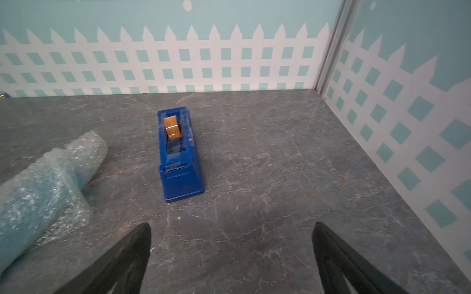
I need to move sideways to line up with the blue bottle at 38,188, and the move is 250mm left.
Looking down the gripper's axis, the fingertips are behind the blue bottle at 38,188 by 100mm.
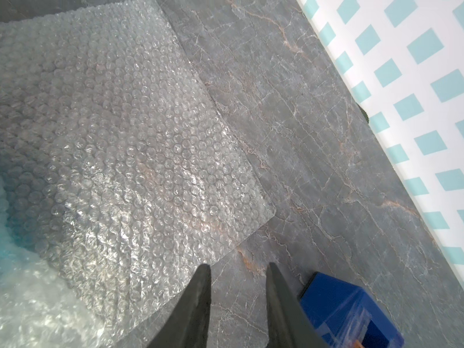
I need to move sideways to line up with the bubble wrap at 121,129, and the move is 127mm left.
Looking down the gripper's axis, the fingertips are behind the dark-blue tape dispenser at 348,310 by 38mm.
